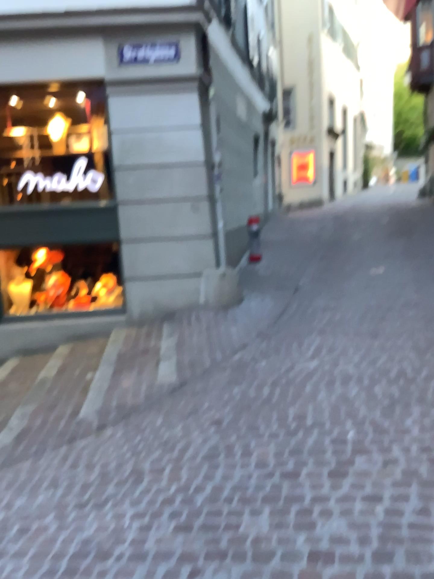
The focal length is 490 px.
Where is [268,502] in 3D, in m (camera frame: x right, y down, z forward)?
(0.25, 1.03, 2.30)

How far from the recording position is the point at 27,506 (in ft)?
8.80

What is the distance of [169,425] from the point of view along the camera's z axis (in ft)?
11.3

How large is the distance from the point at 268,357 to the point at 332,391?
101 centimetres

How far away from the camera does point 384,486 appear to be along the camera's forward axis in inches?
89.6

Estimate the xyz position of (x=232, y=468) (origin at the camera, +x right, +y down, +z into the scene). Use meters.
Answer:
(0.09, 1.01, 2.67)

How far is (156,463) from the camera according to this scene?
9.50 feet

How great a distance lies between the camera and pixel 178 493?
253 cm

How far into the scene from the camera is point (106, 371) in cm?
476

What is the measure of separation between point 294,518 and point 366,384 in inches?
62.6

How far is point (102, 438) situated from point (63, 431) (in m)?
0.43

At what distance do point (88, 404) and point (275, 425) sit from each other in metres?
1.75

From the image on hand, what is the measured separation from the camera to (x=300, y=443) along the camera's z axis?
9.26 ft

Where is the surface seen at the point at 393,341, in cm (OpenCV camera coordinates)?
(157, 52, 430)

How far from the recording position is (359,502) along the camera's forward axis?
2188 mm

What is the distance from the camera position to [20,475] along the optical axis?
3.12m
